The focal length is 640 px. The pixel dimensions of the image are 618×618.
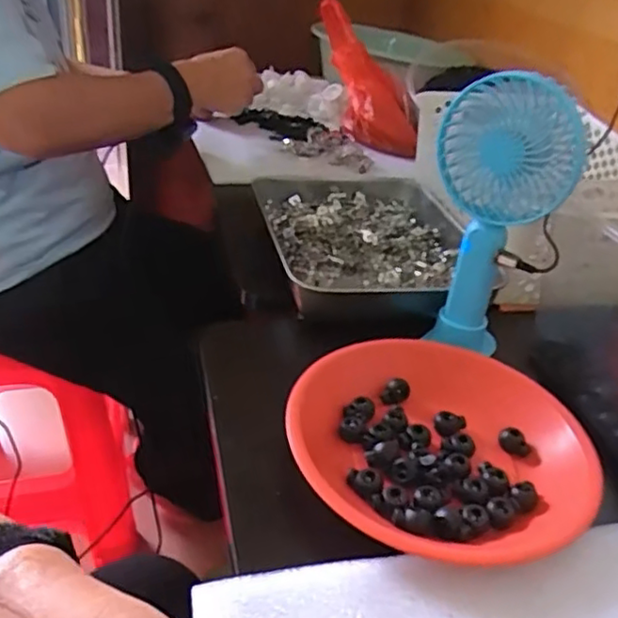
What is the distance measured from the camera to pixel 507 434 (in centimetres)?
43.5

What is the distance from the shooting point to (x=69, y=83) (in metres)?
0.66

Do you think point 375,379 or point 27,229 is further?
point 27,229

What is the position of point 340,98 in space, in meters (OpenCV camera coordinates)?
(0.048, -0.325, 0.990)

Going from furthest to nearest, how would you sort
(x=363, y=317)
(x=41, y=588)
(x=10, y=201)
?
(x=10, y=201), (x=363, y=317), (x=41, y=588)

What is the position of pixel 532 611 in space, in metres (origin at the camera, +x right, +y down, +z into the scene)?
(0.115, 0.156, 0.323)

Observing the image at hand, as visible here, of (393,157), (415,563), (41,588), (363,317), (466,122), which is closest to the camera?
(41,588)

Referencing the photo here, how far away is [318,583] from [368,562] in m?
0.03

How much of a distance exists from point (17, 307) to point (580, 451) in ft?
2.33

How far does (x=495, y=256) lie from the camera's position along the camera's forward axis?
0.47 m

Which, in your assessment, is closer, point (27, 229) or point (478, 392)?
point (478, 392)

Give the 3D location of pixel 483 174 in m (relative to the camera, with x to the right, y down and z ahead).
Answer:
(0.128, -0.099, 0.468)

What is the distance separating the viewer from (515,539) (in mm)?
360

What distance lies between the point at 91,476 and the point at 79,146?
620 millimetres

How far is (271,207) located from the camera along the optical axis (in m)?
0.71

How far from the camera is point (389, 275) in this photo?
0.62m

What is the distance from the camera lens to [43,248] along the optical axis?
2.712 ft

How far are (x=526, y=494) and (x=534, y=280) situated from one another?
0.25m

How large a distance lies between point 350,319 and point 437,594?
0.25 m

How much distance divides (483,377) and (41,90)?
0.51 metres

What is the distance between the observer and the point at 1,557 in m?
0.26

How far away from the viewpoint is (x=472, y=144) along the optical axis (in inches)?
18.13
